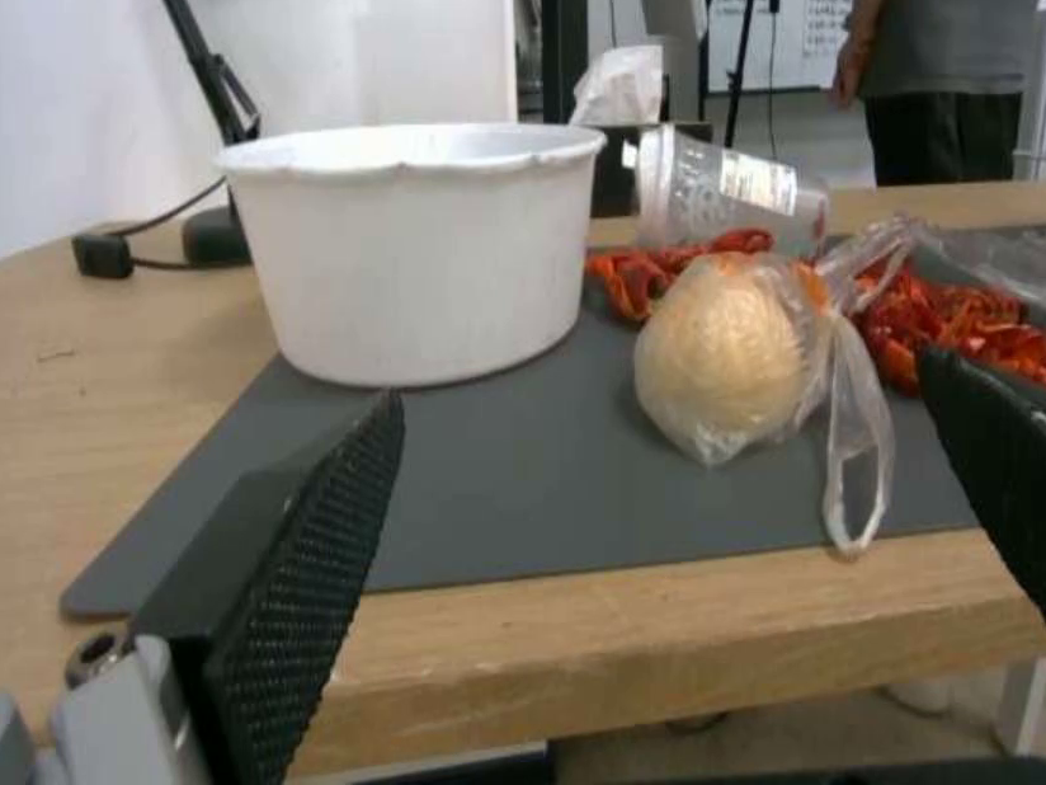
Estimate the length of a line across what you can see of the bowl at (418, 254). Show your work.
Actual size ≈ 17.9 cm
Opposite edges: (251, 259), (584, 251)
Size in the image = √((584 - 251)² + (259 - 251)²) = 333 px
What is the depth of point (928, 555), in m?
0.212
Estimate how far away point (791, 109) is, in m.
2.660
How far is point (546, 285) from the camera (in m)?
0.347
